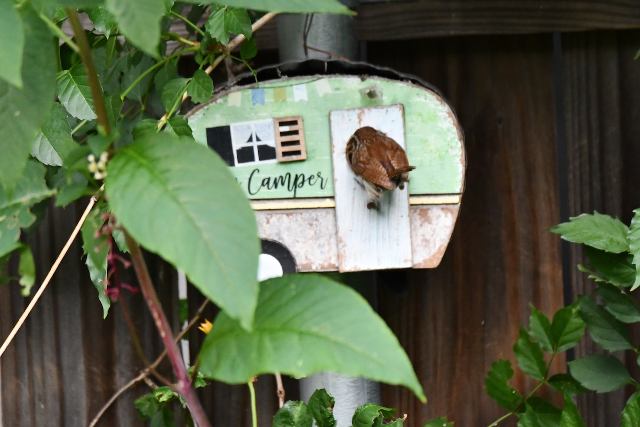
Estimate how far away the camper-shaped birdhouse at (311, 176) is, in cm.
592.6
